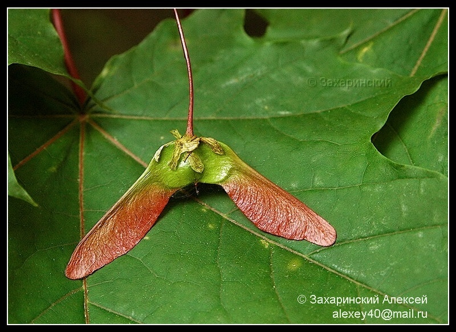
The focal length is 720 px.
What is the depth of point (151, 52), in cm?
22.3
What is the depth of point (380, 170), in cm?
18.0
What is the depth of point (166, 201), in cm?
18.0
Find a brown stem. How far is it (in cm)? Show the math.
Location: (190, 76)
Opposite edges: (175, 8), (193, 135)
Size in pixels = √((193 − 175)² + (135 − 8)²) = 128 px
Actual size ≈ 3.2 cm
Depth = focal length × actual size / size in pixels = 720 × 3.2 / 128 = 18.0 cm
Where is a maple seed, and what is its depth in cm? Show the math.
Location: (188, 171)
Opposite edges: (81, 240), (297, 199)
Size in pixels = √((297 − 81)² + (240 − 199)²) = 220 px
Actual size ≈ 5.4 cm
Depth = focal length × actual size / size in pixels = 720 × 5.4 / 220 = 17.7 cm
